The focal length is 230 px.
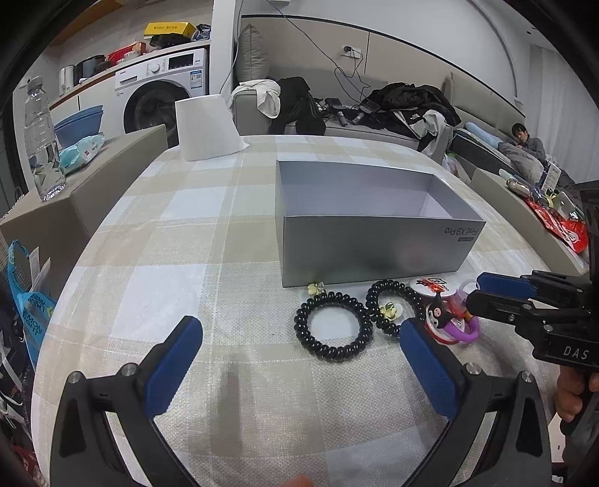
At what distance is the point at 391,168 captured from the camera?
21.6cm

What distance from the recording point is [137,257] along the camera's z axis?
18.1 centimetres

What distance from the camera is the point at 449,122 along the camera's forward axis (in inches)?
43.57

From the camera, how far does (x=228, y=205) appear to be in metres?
0.254

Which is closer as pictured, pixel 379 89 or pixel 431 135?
pixel 431 135

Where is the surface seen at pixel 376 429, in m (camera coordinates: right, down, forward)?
(0.043, 0.099, 0.098)

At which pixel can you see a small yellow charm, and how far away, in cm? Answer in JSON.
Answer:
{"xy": [315, 287], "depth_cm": 16.8}

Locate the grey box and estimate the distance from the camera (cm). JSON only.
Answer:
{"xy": [374, 251], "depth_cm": 16.0}

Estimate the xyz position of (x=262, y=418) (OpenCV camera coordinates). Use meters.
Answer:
(-0.020, 0.089, 0.102)

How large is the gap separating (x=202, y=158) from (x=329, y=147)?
0.264m

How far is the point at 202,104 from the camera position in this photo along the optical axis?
306 millimetres

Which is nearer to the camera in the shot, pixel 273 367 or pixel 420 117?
pixel 273 367

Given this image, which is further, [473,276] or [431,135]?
[431,135]

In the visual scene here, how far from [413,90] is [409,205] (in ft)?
4.757

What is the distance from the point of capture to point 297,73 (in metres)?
1.268

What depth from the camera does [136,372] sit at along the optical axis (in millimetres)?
58

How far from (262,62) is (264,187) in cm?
131.2

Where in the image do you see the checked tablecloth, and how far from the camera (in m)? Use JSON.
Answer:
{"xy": [157, 239], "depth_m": 0.202}

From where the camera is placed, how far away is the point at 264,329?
14.6 centimetres

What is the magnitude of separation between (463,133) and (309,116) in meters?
1.520
